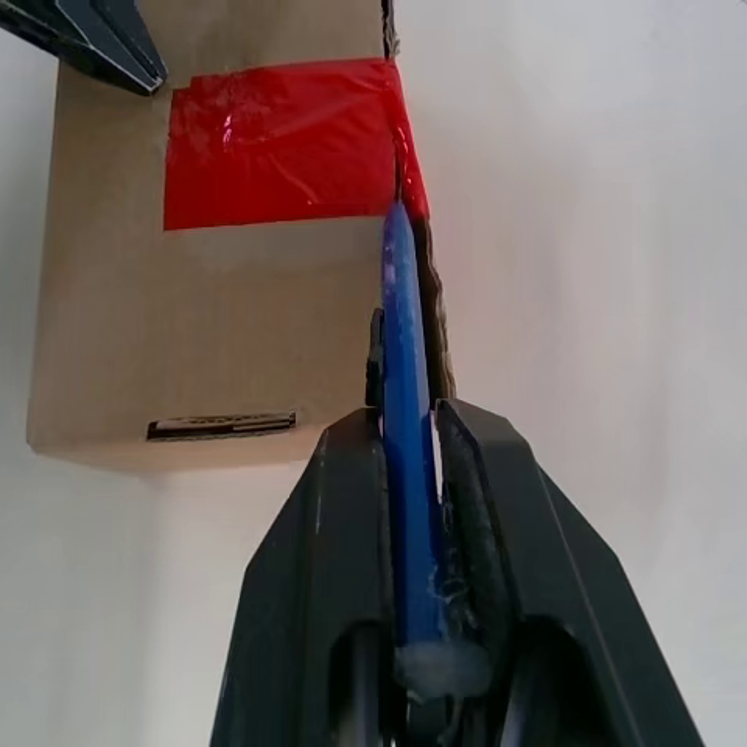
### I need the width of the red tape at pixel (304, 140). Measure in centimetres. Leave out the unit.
5.9

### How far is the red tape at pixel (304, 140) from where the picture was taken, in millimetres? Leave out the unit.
148

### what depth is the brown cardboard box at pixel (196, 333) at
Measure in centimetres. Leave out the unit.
13.6

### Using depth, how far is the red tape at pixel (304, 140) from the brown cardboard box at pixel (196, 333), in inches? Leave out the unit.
2.1

